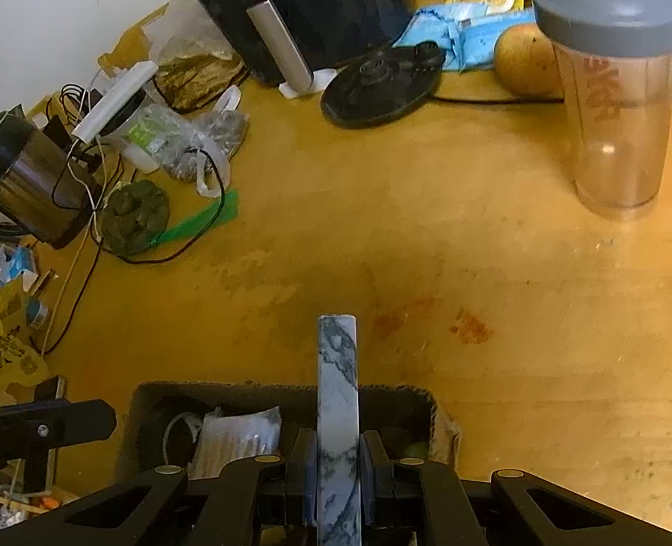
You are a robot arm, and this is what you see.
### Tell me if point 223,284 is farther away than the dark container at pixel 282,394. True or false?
True

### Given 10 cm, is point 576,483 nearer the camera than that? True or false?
False

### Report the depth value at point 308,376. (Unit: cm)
34.6 cm

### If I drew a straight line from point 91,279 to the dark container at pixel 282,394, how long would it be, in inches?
18.8 in

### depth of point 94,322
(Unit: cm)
54.1 cm

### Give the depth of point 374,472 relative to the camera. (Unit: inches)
3.9 in

